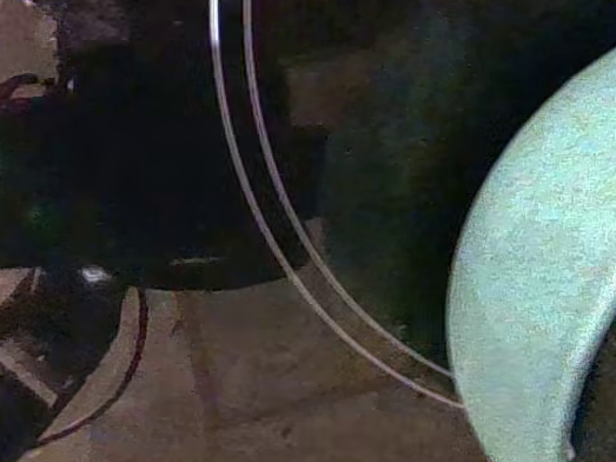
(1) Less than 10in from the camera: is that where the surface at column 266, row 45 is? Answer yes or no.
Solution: yes
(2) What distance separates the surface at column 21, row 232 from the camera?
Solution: around 5.4in
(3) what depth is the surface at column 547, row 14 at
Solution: around 6.0in
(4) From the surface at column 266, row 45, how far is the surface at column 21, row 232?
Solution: around 2.2in
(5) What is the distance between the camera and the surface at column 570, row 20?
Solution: around 6.1in
